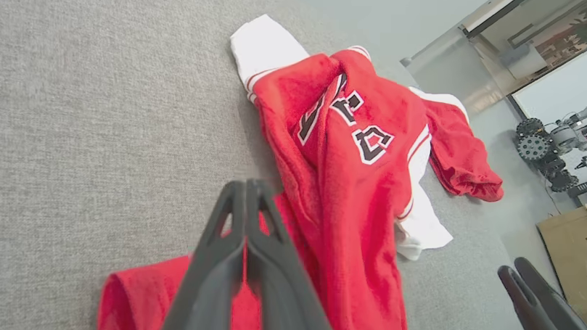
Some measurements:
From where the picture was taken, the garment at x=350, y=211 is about 8.1 inches away.
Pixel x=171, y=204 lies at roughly 7.2 inches from the camera.
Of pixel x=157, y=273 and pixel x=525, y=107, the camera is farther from pixel x=525, y=107.
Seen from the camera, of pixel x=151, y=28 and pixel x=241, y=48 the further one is pixel x=241, y=48.
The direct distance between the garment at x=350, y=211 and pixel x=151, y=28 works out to 7.0 inches.
